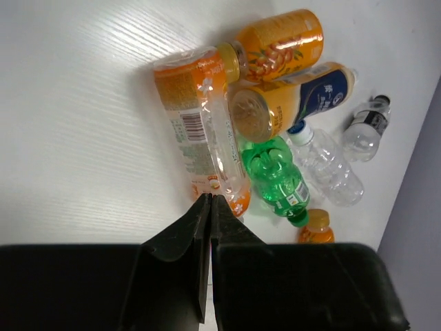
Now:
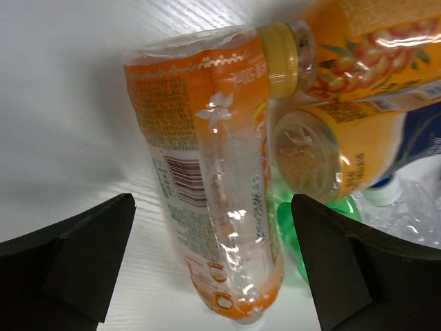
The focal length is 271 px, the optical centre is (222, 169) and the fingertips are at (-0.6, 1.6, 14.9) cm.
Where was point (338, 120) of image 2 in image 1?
[264, 90]
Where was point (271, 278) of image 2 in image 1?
[244, 185]
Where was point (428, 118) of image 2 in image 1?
[313, 87]
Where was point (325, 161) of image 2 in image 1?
[262, 115]
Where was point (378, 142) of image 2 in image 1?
[288, 100]
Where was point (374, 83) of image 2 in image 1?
[278, 69]
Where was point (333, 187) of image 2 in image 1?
[268, 129]
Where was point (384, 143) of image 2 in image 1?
[291, 101]
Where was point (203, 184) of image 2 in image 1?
[202, 125]
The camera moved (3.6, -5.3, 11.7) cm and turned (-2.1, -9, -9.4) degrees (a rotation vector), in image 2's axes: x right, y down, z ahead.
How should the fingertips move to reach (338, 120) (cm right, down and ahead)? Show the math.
In image 1: (264, 90)
Lens distortion: small
With the camera's turn undone = (264, 90) rotated by (2.1, 9, 9.4) degrees = (324, 88)
Parallax in y = 88 - 120 = -32 px
Pixels from centre = 88 - 169 = -81 px
Depth = (focal length * move down - pixels from centre * move ahead) / parallax = (271 * (-5.3) - (-81) * 11.7) / (-32) = (-1436.3 - (-947.7)) / (-32) = -488.6 / (-32) = 15.3 cm
Right of the camera = (x - centre x) * depth / focal length = (338 - 222) * 15.3 / 271 = 6.5 cm
Down from the camera = (y - centre y) * depth / focal length = (120 - 169) * 15.3 / 271 = -2.8 cm
Offset = (right, down, depth) - fingertips = (6.5, -2.8, 15.3) - (-0.6, 1.6, 14.9) = (7.1, -4.4, 0.4) cm
Between the fingers? no
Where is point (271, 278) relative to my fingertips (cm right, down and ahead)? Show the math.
In image 1: (244, 185)
Lens distortion: small
With the camera's turn undone = (244, 185) rotated by (2.1, 9, 9.4) degrees = (285, 182)
Parallax in y = 182 - 278 = -96 px
Pixels from centre = 182 - 169 = 13 px
Depth = (focal length * move down - pixels from centre * move ahead) / parallax = (271 * (-5.3) - 13 * 11.7) / (-96) = (-1436.3 - 152.1) / (-96) = -1588.4 / (-96) = 16.5 cm
Right of the camera = (x - centre x) * depth / focal length = (271 - 222) * 16.5 / 271 = 3.0 cm
Down from the camera = (y - centre y) * depth / focal length = (278 - 169) * 16.5 / 271 = 6.6 cm
Offset = (right, down, depth) - fingertips = (3.0, 6.6, 16.5) - (-0.6, 1.6, 14.9) = (3.6, 5.0, 1.6) cm
Between the fingers? no
